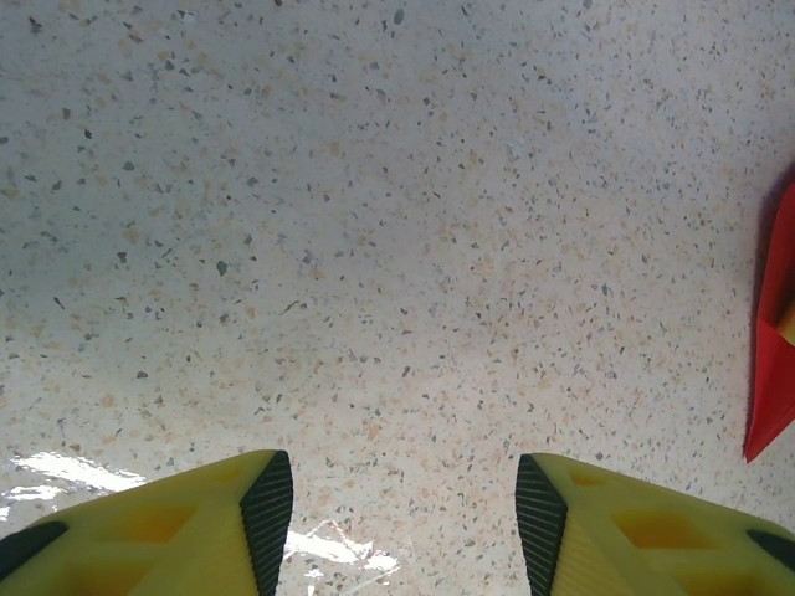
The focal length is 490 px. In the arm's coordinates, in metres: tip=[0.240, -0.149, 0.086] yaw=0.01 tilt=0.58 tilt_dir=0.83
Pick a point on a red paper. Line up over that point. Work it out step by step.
Red paper: at (774, 378)
Going straight down, the gripper lands at: (312, 384)
Error right in the picture ≈ 0.241 m
Error up in the picture ≈ -0.017 m
Picture right, in the arm's axes = (cos(yaw), sin(yaw)) = (cos(0.01), sin(0.01)) = (1.000, 0.010)
Picture up, in the arm's axes = (-sin(yaw), cos(yaw)) = (-0.010, 1.000)
Move = error right * picture right + error up * picture up = 0.241 * (1.000, 0.010) + (-0.017) * (-0.010, 1.000) = (0.241, -0.015) m
Goal = tip + move = (0.240, -0.149) + (0.241, -0.015) = (0.481, -0.164) m
Length of the move = sqrt(0.241^2 + (-0.015)^2) = 0.241 m
Lined up already (within 0.02 m)? 0.241 >= 0.02, so no
